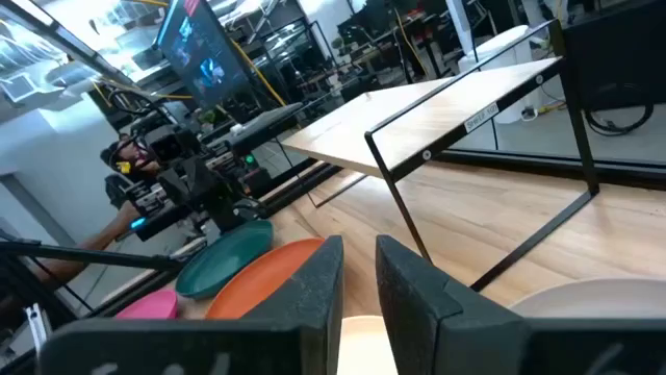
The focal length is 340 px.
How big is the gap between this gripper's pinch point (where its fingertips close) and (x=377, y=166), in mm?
175

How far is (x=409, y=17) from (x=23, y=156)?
437.6 centimetres

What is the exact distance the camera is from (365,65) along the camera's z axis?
146.10 inches

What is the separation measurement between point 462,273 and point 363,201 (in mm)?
269

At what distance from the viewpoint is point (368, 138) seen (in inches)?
9.80

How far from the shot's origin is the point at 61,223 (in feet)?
12.337

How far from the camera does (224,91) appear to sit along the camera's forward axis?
1293 millimetres

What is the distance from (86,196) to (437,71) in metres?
4.188

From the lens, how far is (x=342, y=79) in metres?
3.814

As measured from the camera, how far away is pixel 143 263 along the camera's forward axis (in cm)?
68.0

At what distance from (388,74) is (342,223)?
3497 millimetres

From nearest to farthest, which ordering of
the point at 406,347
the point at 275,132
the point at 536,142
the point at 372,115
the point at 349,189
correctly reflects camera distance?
the point at 406,347 < the point at 372,115 < the point at 349,189 < the point at 275,132 < the point at 536,142

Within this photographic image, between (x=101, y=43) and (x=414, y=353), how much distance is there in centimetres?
399.0

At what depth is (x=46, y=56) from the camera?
3455 mm

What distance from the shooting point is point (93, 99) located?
365.2cm

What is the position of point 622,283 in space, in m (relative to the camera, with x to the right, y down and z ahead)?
(0.216, 0.071, 0.248)

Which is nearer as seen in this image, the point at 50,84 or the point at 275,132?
the point at 275,132

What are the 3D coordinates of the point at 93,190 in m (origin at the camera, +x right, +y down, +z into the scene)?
(-2.741, 0.018, 3.833)

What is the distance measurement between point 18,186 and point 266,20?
10.648 feet

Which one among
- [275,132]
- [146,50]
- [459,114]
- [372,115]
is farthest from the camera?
[146,50]

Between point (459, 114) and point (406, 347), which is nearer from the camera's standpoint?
point (406, 347)

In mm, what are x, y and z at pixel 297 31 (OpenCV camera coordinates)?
(-409, -1837, 3936)

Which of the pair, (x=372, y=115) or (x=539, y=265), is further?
(x=372, y=115)

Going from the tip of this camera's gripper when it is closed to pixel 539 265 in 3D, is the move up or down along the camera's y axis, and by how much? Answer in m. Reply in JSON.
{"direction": "down", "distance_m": 0.050}

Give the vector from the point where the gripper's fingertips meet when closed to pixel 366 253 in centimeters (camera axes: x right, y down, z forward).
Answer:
(3.5, 6.7, 33.5)

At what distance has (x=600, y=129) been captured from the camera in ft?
5.924

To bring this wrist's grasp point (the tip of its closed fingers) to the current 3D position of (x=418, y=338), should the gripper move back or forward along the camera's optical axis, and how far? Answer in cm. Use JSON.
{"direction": "back", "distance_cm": 4.0}
